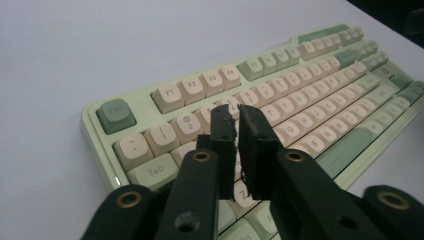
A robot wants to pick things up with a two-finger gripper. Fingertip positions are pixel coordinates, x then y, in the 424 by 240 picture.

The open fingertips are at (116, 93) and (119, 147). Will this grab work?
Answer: No

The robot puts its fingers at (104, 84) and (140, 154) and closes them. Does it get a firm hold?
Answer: No

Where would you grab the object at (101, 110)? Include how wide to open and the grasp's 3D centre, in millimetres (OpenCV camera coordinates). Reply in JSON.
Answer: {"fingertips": [[85, 132], [143, 105]], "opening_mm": 39, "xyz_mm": [-61, -2, 139]}

